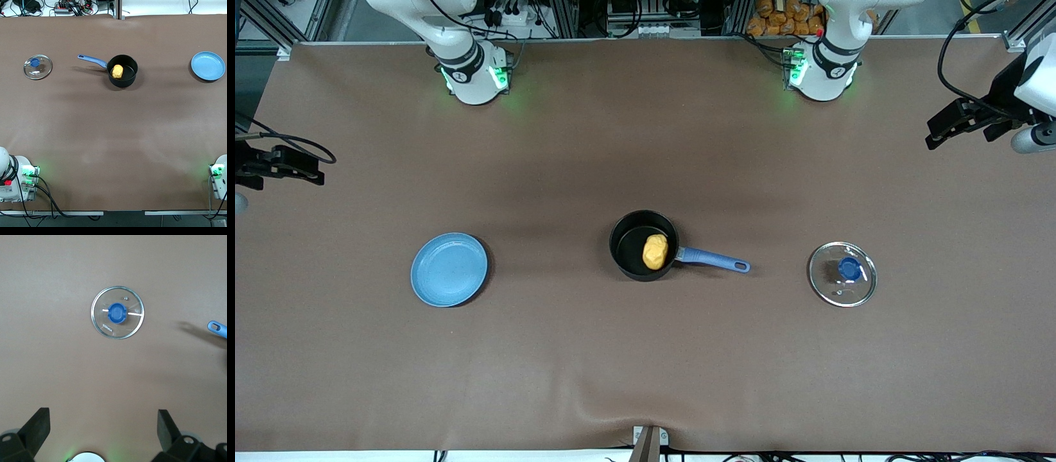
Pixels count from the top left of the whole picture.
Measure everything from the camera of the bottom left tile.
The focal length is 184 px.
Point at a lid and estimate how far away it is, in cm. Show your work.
Position in the image: (117, 312)
Opposite edges: (91, 312), (144, 312)
Size in pixels = 144 - 91 = 53 px
Physical size ≈ 17.2 cm
Depth = focal length * physical size / size in pixels = 184 * 17.2 / 53 = 59.7 cm
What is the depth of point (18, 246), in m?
0.578
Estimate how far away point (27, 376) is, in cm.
65.6
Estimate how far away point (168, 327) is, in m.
0.610
